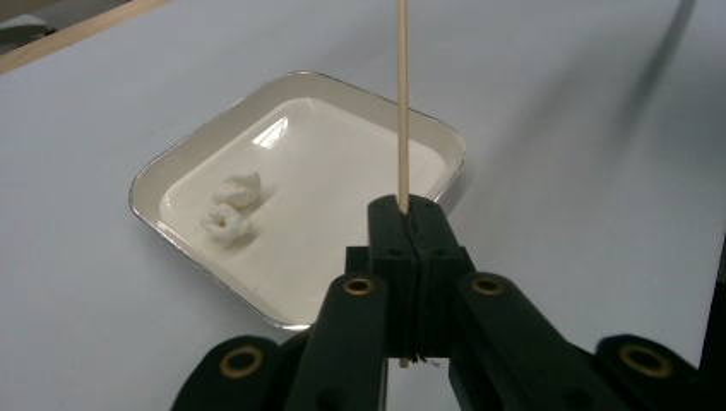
the point at [533, 41] range from camera: 31 cm
the point at [108, 346] range from camera: 17 cm
the point at [476, 394] range from camera: 6 cm
the point at [375, 276] range from camera: 7 cm
the point at [649, 103] range from camera: 26 cm
the point at [69, 132] range from camera: 26 cm
